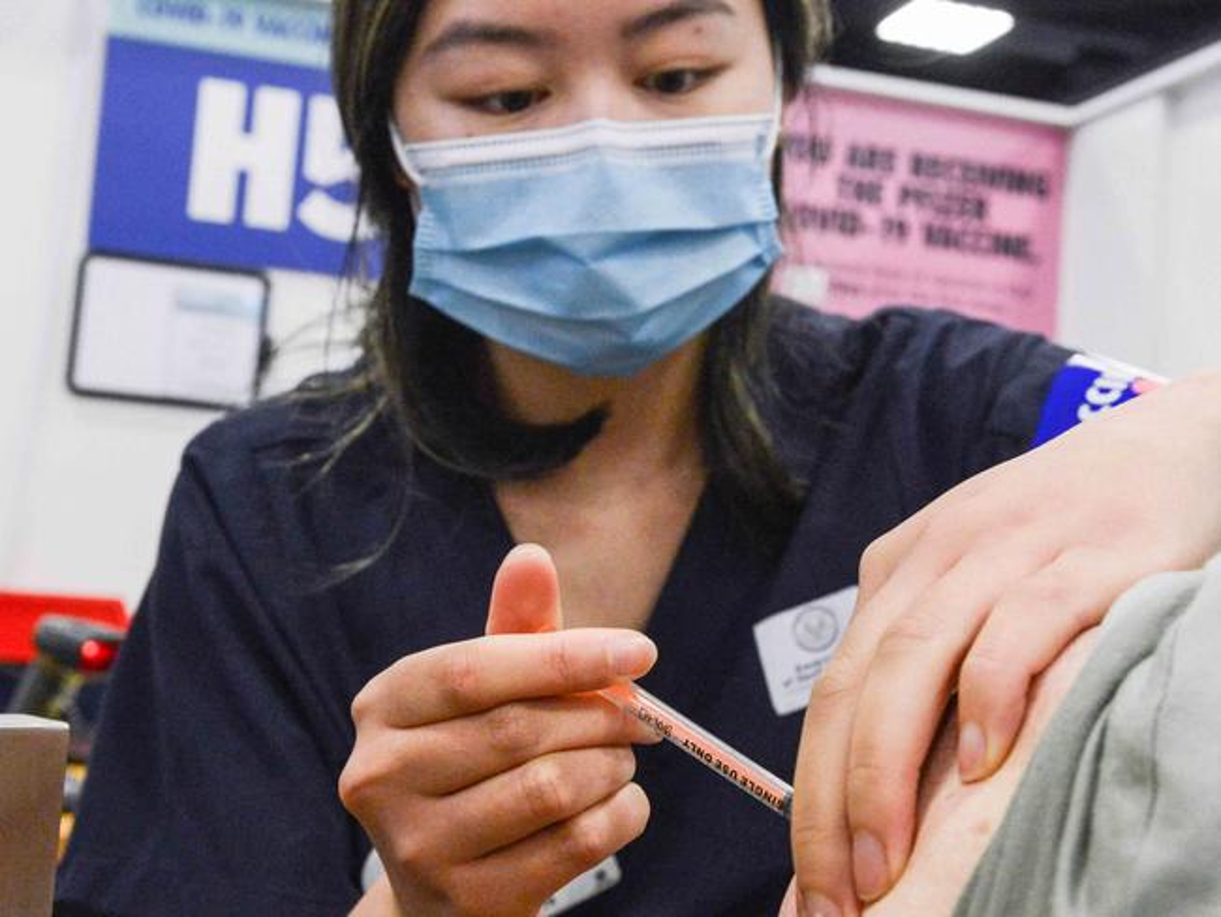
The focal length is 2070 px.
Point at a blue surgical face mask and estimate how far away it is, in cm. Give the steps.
Location: (594, 233)
Opposite edges: (417, 252), (774, 215)
Apparent size = sqrt((774 - 417)**2 + (252 - 215)**2) = 359 px
True size ~ 14.0 cm
Depth = focal length * true size / apparent size = 2070 * 14.0 / 359 = 80.7 cm
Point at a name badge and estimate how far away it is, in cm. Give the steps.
Location: (801, 647)
Opposite edges: (772, 707), (850, 587)
Apparent size = sqrt((850 - 772)**2 + (707 - 587)**2) = 143 px
True size ~ 5.5 cm
Depth = focal length * true size / apparent size = 2070 * 5.5 / 143 = 79.6 cm
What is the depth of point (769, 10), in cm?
81.8
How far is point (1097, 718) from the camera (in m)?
0.47
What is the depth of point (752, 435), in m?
0.83
